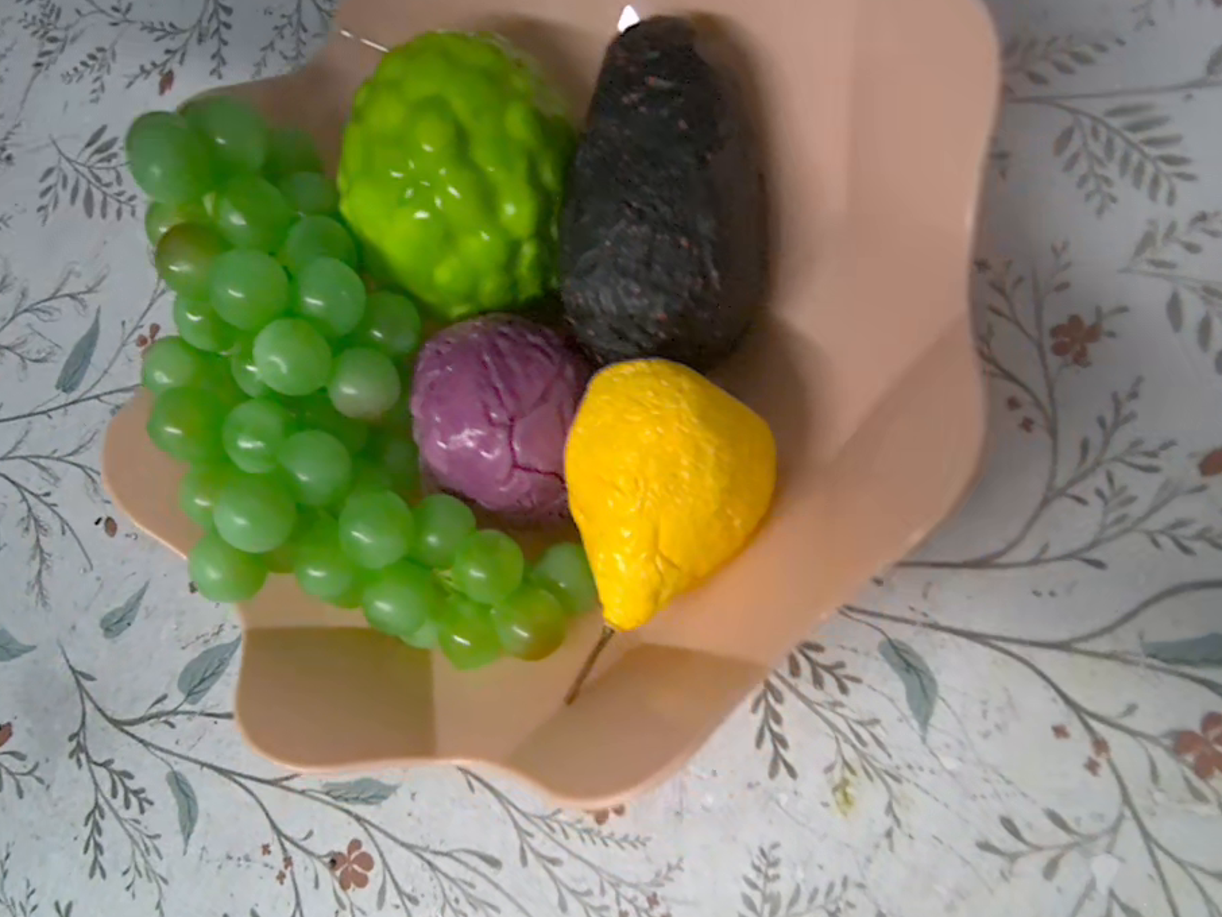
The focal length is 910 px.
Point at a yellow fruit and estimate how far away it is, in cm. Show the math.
Location: (668, 448)
Edges: (572, 514), (774, 447)
Size in pixels = sqrt((774 - 572)^2 + (514 - 447)^2) = 213 px
Real size ≈ 5.1 cm
Distance = focal length * real size / size in pixels = 910 * 5.1 / 213 = 21.8 cm
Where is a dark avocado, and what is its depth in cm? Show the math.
Location: (660, 229)
Edges: (567, 194), (764, 194)
Size in pixels = 764 - 567 = 197 px
Real size ≈ 5.1 cm
Distance = focal length * real size / size in pixels = 910 * 5.1 / 197 = 23.6 cm
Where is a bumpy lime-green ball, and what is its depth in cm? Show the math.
Location: (461, 139)
Edges: (340, 162), (563, 189)
Size in pixels = sqrt((563 - 340)^2 + (189 - 162)^2) = 225 px
Real size ≈ 5.7 cm
Distance = focal length * real size / size in pixels = 910 * 5.7 / 225 = 23.1 cm
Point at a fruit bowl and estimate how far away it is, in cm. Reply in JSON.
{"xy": [866, 61], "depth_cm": 23.2}
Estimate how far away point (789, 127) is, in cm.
25.7
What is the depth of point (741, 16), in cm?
25.3
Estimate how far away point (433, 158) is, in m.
0.23
